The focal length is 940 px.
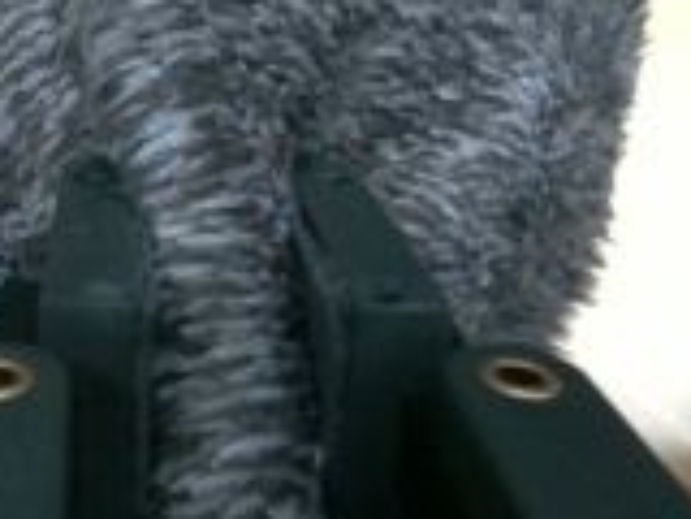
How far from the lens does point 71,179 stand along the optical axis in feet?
0.295

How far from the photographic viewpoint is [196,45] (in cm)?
9.1

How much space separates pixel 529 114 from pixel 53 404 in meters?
0.082

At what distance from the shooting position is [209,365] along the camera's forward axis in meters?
0.083

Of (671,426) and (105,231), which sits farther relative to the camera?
(671,426)

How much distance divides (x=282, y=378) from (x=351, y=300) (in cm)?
1.1

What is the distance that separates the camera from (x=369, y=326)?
0.078m

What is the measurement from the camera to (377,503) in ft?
0.272

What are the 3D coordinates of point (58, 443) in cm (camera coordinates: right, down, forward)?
(-1.9, 1.2, 6.1)

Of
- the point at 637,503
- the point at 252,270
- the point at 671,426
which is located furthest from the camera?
the point at 671,426

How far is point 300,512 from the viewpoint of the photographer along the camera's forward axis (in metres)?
0.082

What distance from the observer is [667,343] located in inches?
10.58

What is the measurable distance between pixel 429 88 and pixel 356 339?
0.053 meters

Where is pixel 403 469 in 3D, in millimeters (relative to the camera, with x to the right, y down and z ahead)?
(4, 17, 81)

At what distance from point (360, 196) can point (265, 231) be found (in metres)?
0.012

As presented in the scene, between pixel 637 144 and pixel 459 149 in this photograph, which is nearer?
pixel 459 149

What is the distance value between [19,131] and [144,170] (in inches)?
0.67

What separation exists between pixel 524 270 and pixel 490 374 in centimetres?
4.6

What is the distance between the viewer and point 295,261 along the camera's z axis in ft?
0.294

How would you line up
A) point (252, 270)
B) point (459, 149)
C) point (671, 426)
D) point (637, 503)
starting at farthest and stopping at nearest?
1. point (671, 426)
2. point (459, 149)
3. point (252, 270)
4. point (637, 503)

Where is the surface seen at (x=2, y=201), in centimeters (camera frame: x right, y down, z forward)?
(-3.6, -0.6, 9.3)

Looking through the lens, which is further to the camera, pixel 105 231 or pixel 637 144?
pixel 637 144

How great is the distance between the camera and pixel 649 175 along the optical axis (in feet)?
0.929
